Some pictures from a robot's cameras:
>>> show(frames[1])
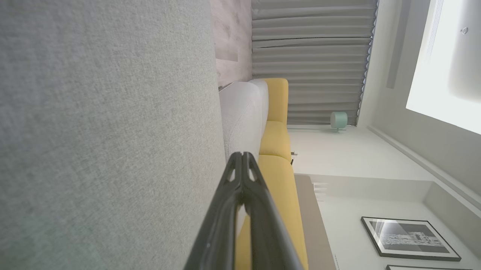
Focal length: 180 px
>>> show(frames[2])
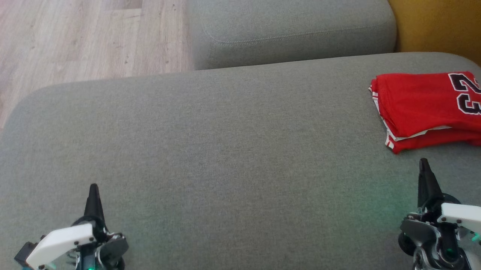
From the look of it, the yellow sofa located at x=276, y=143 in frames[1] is 202 cm from the camera.
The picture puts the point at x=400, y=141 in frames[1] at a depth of 264 cm.
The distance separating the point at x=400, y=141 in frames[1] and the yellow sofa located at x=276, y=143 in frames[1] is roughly 208 cm.
